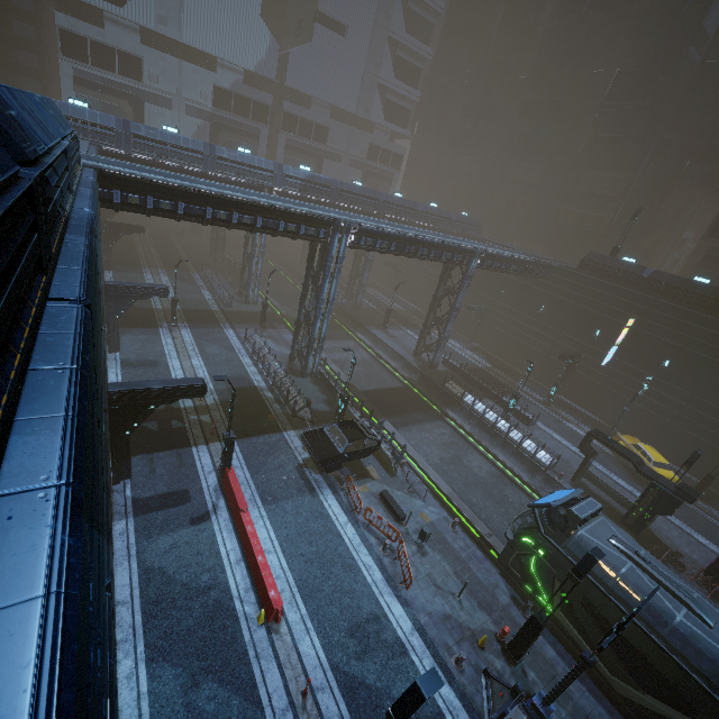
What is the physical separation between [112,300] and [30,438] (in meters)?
24.7

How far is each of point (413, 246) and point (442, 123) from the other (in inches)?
2161

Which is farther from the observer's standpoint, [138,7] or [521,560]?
[138,7]

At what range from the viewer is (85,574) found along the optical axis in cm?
231

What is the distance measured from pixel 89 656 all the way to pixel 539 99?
6800cm

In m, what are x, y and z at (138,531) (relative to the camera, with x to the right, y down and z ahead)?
(-8.73, 6.82, 14.22)

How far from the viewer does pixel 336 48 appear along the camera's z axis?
52.8m

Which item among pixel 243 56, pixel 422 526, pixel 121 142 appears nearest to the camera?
pixel 422 526

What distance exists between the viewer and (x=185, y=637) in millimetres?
11602

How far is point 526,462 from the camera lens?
25.9m

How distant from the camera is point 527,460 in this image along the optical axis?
25906mm

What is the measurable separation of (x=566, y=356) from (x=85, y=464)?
3832cm

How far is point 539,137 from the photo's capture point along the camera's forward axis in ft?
165

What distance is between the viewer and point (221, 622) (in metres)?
12.2

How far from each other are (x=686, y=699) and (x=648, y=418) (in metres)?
26.2

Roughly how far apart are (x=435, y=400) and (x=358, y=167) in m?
50.0

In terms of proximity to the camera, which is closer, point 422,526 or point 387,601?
point 387,601

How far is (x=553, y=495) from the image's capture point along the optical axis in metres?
16.1

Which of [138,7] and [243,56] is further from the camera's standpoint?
[243,56]

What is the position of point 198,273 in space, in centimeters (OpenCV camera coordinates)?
(-1952, -1041, 4353)

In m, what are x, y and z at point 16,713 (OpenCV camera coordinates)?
(-1.36, 1.41, 1.43)

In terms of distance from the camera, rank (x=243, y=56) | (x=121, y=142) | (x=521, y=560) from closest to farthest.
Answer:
1. (x=521, y=560)
2. (x=121, y=142)
3. (x=243, y=56)

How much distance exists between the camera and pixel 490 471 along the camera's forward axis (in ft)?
82.6
